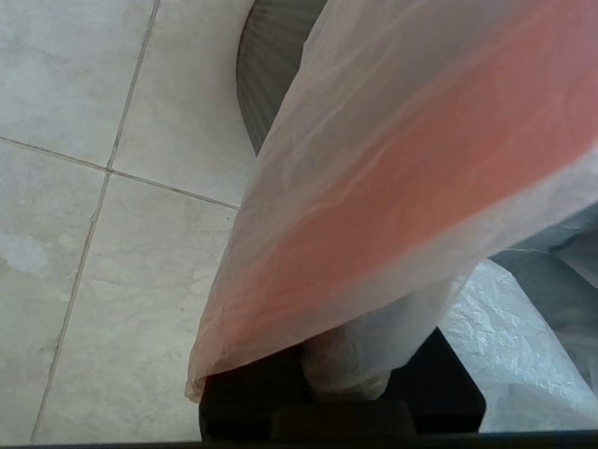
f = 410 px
Between the point at <96, 257> and the point at <131, 410>, the one closer to the camera is the point at <96, 257>.
In this image, the depth of the point at <40, 166> is roughly 29 centimeters.
The estimated depth of the point at <240, 146> from the camera is 34 centimeters.
The z-distance from the camera to the point at <40, 284> is 33 centimeters.
The estimated depth of the point at <80, 229> from the camera is 32 centimeters.
The camera's distance to the point at <187, 245> comes out to 36 centimeters.
